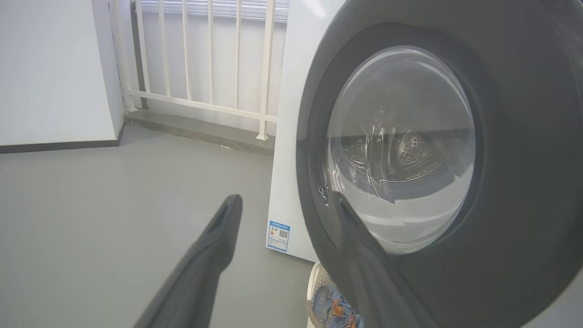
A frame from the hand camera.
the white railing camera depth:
145.5 cm
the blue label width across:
7.2 cm
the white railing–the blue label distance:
131.7 cm
